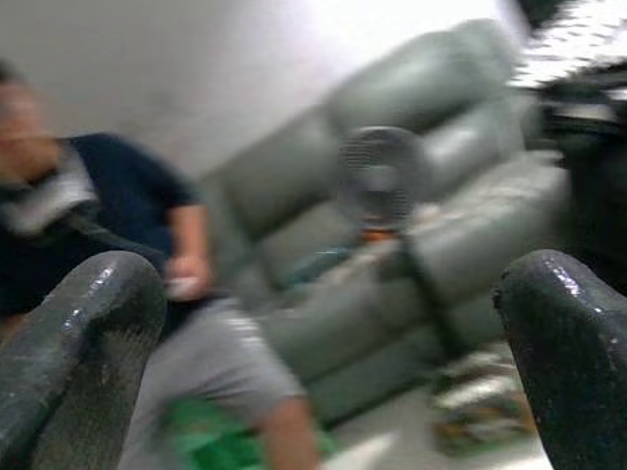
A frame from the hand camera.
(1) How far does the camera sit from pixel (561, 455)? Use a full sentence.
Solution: Relative to the camera, pixel (561, 455) sits at a depth of 8 cm.
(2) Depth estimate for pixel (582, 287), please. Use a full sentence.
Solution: The picture puts pixel (582, 287) at a depth of 8 cm.
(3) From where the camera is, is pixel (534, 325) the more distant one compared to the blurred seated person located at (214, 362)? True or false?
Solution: false
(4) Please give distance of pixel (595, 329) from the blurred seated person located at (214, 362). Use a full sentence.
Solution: The direct distance between pixel (595, 329) and the blurred seated person located at (214, 362) works out to 97 cm.
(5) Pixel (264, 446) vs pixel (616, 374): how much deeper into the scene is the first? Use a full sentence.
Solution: Subtracting the depth of pixel (616, 374) from that of pixel (264, 446) gives 91 cm.
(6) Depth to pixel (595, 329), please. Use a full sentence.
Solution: The camera is separated from pixel (595, 329) by 7 cm.
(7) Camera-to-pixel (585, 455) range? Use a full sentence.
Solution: Looking through the camera, pixel (585, 455) is about 8 cm away.
